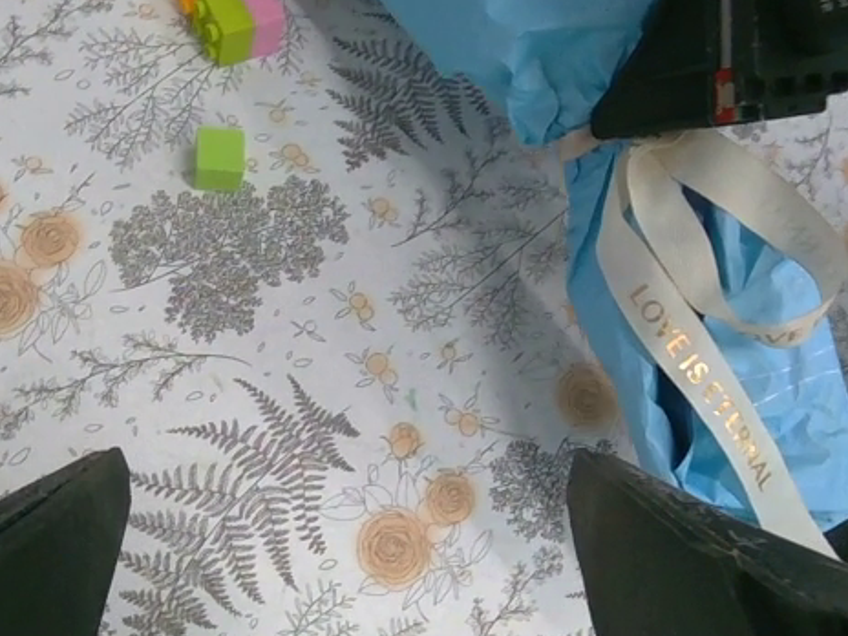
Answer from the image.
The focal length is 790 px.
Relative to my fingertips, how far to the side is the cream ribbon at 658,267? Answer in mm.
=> right: 132 millimeters
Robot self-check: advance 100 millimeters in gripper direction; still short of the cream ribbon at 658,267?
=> yes
